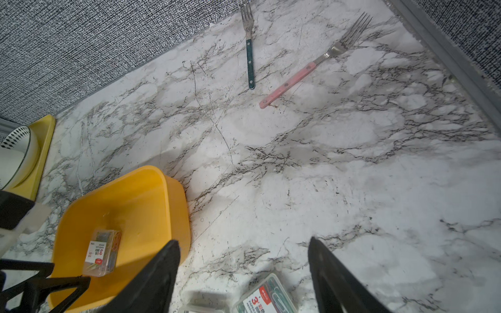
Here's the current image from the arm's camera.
Operator: In the gripper's frame, what is the left/right and up/down move toward the pink-handled fork seen at (350,37)? Use a full sentence.
Robot: To center the pink-handled fork seen at (350,37) on the tool axis, the gripper moves 189 mm to the right and 119 mm up.
Operator: fingertips to the pink-handled fork seen at (350,37), forward component along the tool axis only? Use a full sentence.
Robot: Along the tool axis, the pink-handled fork seen at (350,37) sits beyond the tool tip by 307 mm.
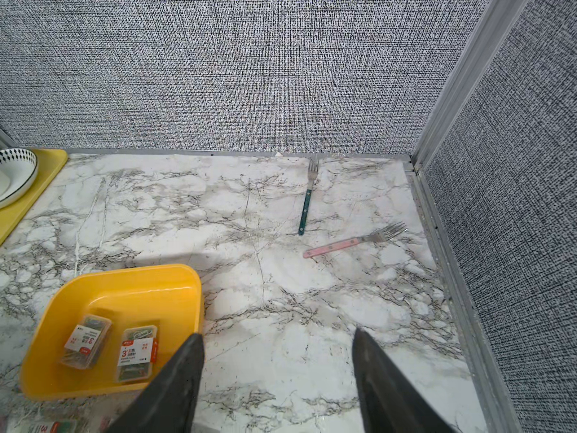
Operator: fingertips to the yellow tray seen at (151,295), forward component along the tool axis only? Use a full sentence.
Robot: Along the tool axis, the yellow tray seen at (151,295) sits beyond the tool tip by 274 mm.
